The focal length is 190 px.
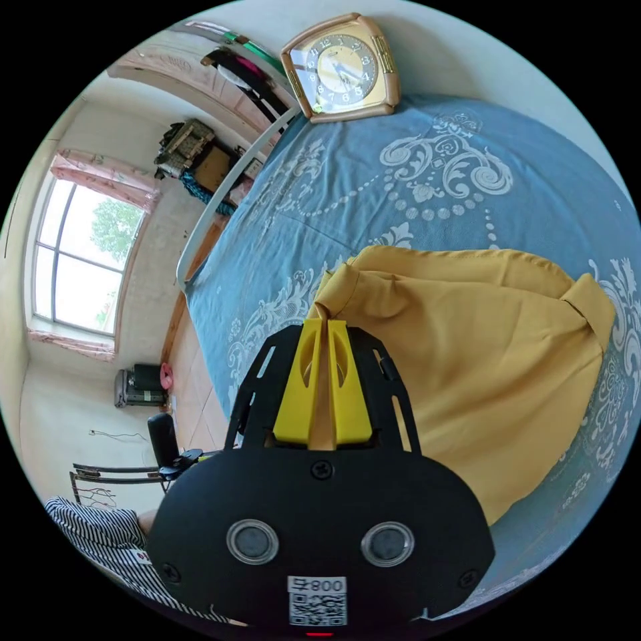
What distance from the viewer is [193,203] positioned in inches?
95.92

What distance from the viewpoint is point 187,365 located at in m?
2.889

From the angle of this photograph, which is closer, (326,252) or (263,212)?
(326,252)

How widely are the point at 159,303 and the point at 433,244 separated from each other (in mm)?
4592

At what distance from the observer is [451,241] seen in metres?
0.260

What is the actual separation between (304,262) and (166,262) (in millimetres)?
3907

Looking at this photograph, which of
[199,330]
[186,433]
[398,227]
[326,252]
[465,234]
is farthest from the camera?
[186,433]

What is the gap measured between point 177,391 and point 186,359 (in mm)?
939

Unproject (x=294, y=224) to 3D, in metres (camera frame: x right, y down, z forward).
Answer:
(-0.087, -0.301, 0.496)

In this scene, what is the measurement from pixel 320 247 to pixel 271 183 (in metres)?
0.495

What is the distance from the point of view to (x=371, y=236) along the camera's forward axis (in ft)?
1.170

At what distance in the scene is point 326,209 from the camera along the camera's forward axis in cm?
43.9

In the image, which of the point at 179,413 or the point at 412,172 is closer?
the point at 412,172

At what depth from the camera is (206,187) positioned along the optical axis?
186.0cm

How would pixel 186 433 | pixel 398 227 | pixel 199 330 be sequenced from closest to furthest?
pixel 398 227, pixel 199 330, pixel 186 433

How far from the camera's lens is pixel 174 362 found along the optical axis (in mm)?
3409

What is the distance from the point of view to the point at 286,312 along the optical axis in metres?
0.451

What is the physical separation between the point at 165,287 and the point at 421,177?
14.388 feet

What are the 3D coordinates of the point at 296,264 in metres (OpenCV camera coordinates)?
(-0.069, -0.161, 0.460)

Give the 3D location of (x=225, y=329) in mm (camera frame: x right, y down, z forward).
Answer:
(-339, 9, 592)

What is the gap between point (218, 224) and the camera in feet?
9.192

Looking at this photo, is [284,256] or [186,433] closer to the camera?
[284,256]

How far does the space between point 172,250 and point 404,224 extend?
404.8 centimetres
